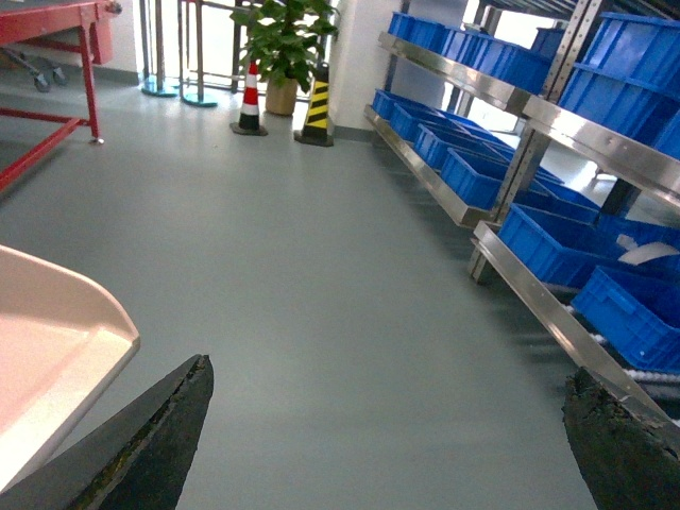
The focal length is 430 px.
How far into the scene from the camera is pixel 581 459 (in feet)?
0.297

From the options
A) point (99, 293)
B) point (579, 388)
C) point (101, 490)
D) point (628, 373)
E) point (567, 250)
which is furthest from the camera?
point (567, 250)

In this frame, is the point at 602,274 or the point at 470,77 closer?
the point at 602,274

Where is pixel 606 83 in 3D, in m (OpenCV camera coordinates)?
(0.852, -0.596, 1.399)

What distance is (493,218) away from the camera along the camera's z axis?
207.5 cm

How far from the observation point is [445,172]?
2330 mm

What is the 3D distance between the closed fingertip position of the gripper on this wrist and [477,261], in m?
2.210

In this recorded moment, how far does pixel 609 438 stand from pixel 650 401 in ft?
4.516

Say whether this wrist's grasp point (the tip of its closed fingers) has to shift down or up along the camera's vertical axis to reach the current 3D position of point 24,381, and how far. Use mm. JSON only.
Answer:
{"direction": "down", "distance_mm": 35}

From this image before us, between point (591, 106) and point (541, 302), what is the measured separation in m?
0.699

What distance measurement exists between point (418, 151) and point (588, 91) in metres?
1.284

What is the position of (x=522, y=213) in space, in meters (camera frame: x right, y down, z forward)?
(0.712, -0.207, 1.736)

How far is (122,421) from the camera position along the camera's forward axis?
7.6 cm

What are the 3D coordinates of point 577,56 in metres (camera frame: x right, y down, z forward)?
(0.880, -0.795, 1.625)

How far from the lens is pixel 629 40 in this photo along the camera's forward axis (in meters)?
1.333

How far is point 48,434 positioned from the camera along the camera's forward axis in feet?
0.604

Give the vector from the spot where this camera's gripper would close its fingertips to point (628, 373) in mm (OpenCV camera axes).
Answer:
(822, 303, 1154)

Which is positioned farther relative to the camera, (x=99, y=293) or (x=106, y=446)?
(x=99, y=293)

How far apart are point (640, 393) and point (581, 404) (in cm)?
138.3

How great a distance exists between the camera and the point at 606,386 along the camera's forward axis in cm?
8.7

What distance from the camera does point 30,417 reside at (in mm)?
187

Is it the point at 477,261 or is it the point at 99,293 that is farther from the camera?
the point at 477,261

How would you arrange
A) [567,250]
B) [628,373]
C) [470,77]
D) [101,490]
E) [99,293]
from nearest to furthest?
[101,490] → [99,293] → [628,373] → [567,250] → [470,77]

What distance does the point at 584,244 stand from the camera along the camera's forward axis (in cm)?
198.3

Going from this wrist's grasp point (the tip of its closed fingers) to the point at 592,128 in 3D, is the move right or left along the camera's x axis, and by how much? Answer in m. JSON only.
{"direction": "right", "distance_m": 0.791}

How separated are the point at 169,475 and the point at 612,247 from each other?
2.180 meters

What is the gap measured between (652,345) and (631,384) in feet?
0.520
